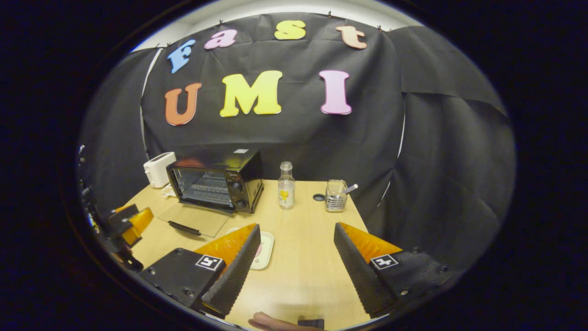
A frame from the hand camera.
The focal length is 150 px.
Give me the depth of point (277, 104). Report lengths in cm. 71.1 cm.
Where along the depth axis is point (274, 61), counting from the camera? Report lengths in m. 0.603 m.
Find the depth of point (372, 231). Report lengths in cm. 96.5 cm.
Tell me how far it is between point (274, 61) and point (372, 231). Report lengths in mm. 1467 mm.
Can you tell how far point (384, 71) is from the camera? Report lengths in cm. 58.6 cm.
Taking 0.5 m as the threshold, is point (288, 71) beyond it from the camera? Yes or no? Yes.
